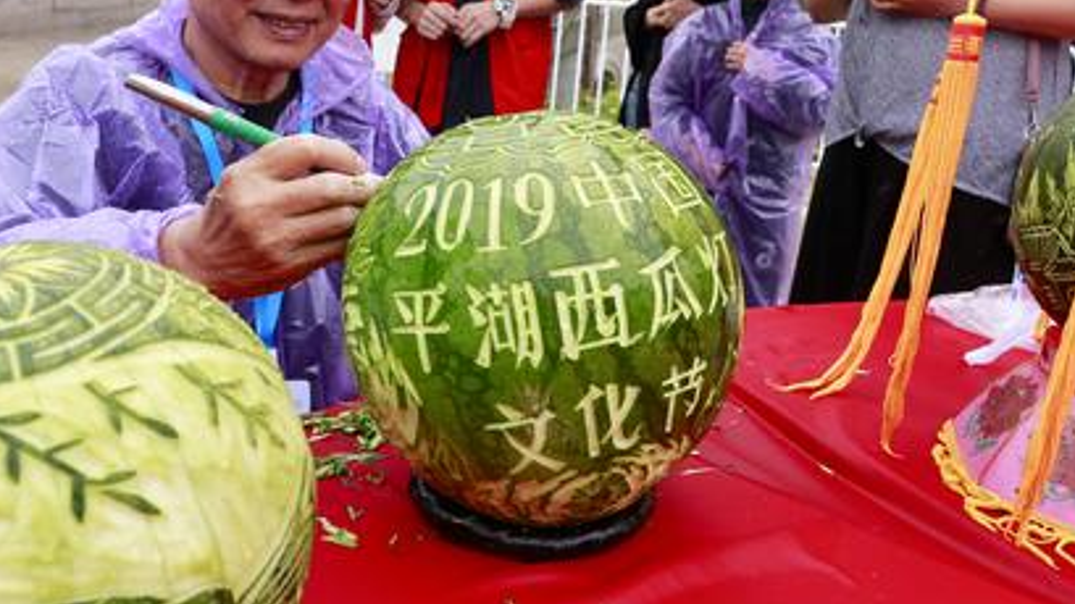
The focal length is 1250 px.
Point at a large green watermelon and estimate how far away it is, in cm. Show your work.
Position in the image: (540, 313)
Opposite edges: (508, 119), (576, 523)
Size in the image = √((576 - 508)² + (523 - 119)²) = 410 px
Actual size ≈ 29.2 cm
Depth = focal length × actual size / size in the image = 1250 × 29.2 / 410 = 89.0 cm
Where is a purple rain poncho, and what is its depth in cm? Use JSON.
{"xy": [161, 164], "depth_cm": 132.2}
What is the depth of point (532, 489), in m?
0.905
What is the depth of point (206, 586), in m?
0.685
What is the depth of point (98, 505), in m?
0.664
